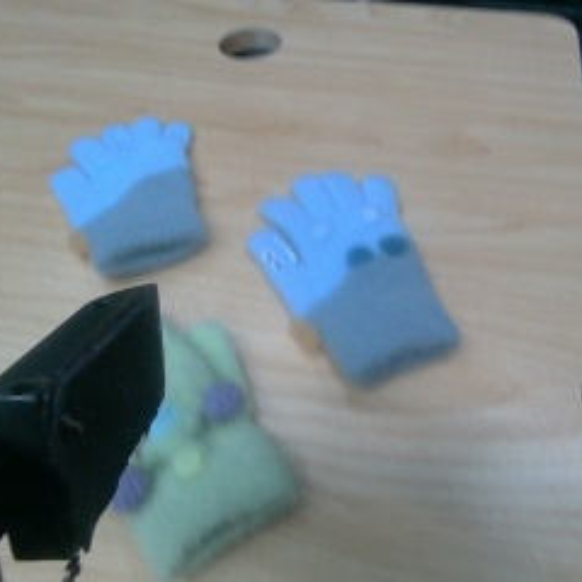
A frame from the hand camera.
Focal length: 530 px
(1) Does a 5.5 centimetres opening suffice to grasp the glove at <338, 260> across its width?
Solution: no
